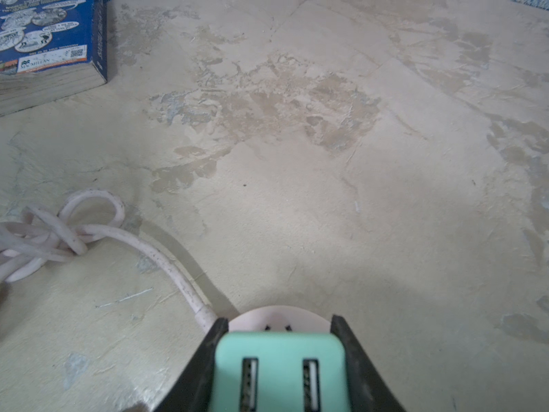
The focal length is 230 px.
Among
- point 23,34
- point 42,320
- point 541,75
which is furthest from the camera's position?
point 23,34

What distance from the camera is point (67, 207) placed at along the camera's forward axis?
17.2cm

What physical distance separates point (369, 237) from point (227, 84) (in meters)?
0.202

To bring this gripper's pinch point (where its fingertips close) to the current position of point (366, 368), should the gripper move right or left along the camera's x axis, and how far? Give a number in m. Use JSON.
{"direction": "right", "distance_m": 0.026}

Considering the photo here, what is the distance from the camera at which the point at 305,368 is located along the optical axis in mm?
68

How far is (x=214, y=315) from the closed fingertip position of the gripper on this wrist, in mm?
73

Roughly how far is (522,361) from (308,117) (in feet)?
0.702

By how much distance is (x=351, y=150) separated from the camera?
0.200 metres

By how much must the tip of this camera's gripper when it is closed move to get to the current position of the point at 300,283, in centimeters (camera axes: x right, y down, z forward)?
(1.7, 0.0, 6.3)

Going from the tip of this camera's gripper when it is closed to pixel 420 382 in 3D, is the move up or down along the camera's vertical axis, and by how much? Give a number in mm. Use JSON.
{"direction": "down", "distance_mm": 44}

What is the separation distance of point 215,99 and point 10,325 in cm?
23.1

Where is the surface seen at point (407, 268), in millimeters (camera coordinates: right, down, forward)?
(90, 40, 156)

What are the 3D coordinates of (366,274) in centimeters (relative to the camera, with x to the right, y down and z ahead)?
(6.3, 4.3, 15.7)

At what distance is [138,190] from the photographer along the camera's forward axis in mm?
202

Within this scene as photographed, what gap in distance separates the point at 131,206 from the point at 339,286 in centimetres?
17.4

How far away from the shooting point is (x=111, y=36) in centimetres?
30.5

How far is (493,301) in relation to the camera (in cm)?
14.4

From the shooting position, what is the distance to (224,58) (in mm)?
266

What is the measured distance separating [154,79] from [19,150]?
14.7 centimetres

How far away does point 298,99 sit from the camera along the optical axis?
0.230 m

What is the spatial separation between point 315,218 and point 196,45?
0.253m

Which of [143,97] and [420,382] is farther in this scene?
[143,97]

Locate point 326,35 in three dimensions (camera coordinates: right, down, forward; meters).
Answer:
(0.061, -0.187, 0.269)

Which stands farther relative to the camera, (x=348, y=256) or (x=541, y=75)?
(x=541, y=75)

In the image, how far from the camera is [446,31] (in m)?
0.254

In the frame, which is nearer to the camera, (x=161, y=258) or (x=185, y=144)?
(x=161, y=258)

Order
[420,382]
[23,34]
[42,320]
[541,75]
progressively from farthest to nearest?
[23,34] > [541,75] > [42,320] > [420,382]
